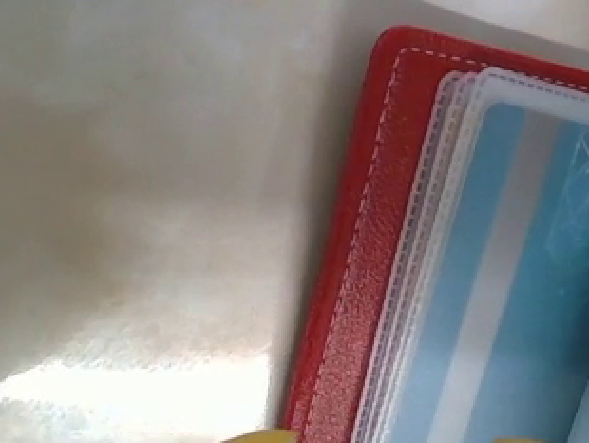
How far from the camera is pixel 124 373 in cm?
12.1

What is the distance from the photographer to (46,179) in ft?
0.353

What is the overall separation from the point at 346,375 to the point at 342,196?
3.2 cm

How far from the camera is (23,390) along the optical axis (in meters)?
0.115

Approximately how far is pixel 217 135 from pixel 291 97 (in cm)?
1.3

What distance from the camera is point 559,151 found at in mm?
130

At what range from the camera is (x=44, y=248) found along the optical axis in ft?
0.362

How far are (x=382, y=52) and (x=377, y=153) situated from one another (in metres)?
0.016

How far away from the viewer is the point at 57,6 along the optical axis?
3.99 inches

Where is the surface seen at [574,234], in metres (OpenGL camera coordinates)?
(0.053, -0.003, -0.137)

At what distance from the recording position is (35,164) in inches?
4.19

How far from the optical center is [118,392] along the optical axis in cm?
12.1

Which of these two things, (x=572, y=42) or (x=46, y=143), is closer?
(x=46, y=143)

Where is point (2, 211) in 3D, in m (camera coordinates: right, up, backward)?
(-0.039, 0.001, -0.107)

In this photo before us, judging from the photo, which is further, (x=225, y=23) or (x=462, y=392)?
(x=462, y=392)

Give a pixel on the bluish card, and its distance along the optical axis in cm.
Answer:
[515, 288], 13.5 cm
